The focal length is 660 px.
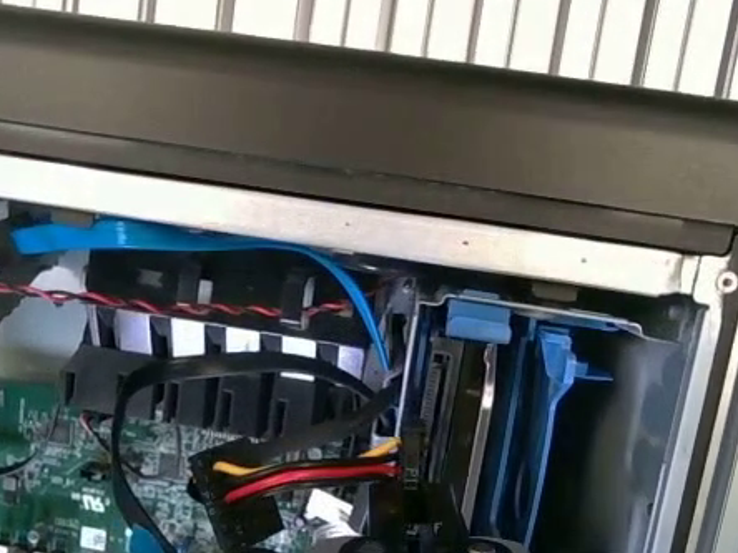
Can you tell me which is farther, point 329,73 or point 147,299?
point 147,299

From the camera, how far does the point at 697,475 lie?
15.4 cm

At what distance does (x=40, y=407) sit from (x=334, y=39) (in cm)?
23.3

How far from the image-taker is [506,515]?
0.684 feet

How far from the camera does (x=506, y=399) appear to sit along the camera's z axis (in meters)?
0.206

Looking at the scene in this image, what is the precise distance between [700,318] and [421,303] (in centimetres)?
6.7

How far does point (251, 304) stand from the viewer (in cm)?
22.3

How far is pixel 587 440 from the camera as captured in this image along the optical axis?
215 mm

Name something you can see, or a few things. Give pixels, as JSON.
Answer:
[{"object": "blue data cable", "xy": [359, 298]}]

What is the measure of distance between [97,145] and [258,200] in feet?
0.137

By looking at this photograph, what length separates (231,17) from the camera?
1.068ft

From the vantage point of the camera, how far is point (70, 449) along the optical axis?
1.055 ft

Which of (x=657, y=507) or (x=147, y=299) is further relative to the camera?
(x=147, y=299)

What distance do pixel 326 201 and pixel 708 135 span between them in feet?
0.290

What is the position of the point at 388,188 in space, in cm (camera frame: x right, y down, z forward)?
(0.4, -2.0, 15.5)

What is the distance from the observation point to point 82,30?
16.1 centimetres

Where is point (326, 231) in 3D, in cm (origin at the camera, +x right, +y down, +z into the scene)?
(-1.0, -1.0, 15.6)
